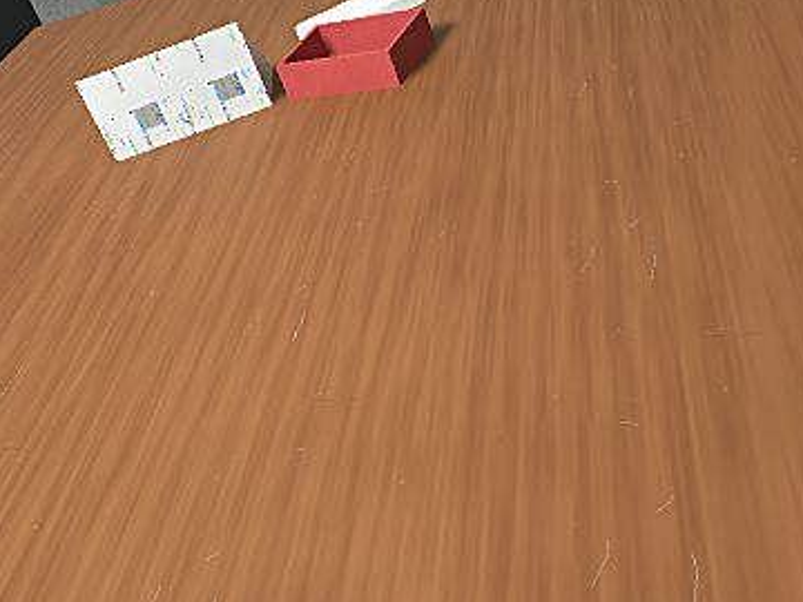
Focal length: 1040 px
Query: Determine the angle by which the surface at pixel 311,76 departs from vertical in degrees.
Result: ~0°.
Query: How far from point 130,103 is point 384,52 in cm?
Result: ~17.6 centimetres.
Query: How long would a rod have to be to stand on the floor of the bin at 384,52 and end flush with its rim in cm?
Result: ~2.2 centimetres.
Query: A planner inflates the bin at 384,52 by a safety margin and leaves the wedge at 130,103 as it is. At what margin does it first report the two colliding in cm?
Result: ~1.2 centimetres.
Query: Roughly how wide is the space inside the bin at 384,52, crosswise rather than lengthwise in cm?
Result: ~5.4 centimetres.
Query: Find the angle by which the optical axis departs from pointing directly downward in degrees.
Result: ~56°.
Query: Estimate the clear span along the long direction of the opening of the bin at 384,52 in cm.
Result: ~7.9 centimetres.
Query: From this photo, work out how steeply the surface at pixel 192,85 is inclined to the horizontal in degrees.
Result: ~90°.
